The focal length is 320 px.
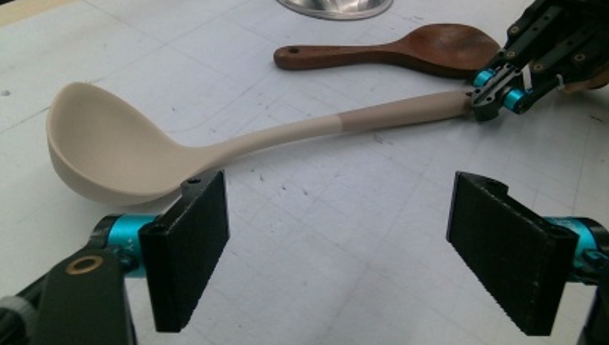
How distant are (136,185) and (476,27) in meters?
0.374

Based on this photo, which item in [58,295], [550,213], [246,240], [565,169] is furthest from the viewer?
[565,169]

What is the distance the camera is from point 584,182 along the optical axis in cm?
22.8

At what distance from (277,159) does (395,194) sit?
8.3cm

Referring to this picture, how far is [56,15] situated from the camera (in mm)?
312

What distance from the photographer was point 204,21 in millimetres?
322

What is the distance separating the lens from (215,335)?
0.155m

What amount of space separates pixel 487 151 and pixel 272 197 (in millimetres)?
166

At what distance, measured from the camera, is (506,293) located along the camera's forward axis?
7.7 cm

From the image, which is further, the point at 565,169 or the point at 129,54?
the point at 129,54

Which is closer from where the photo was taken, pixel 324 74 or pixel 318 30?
pixel 324 74

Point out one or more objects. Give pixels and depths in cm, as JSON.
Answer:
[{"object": "spoon", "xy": [408, 54], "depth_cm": 28.6}, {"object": "ladle", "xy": [104, 145], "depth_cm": 18.7}]

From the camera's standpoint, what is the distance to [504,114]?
10.54 inches

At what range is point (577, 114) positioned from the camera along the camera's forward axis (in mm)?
274

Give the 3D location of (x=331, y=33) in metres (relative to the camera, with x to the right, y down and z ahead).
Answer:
(0.028, -0.140, 0.324)

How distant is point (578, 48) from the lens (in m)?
0.219

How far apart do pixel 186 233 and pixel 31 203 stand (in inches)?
6.96

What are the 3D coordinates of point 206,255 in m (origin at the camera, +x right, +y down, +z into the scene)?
(-0.027, 0.023, 0.087)
